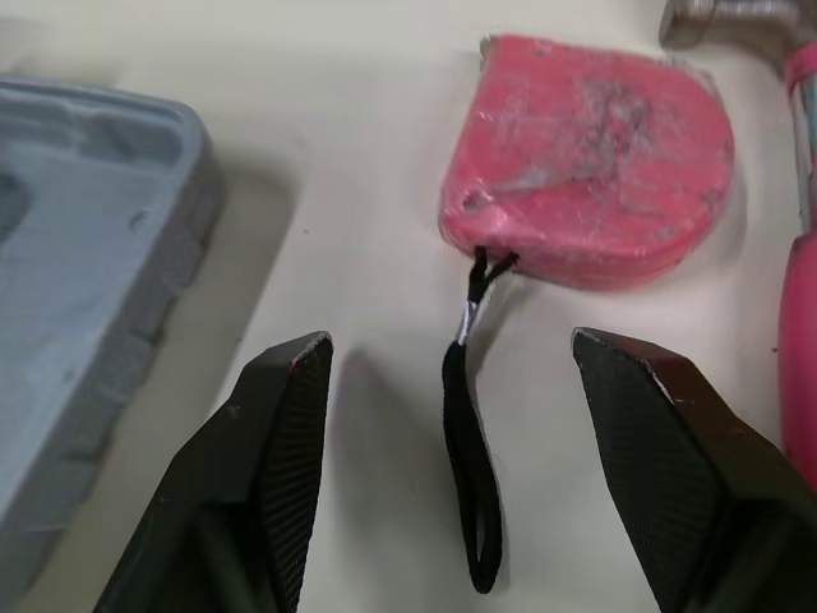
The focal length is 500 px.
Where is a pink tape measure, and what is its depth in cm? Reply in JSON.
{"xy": [590, 153], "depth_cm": 11.4}
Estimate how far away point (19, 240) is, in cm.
12.5
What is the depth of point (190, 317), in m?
0.12
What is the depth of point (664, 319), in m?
0.11
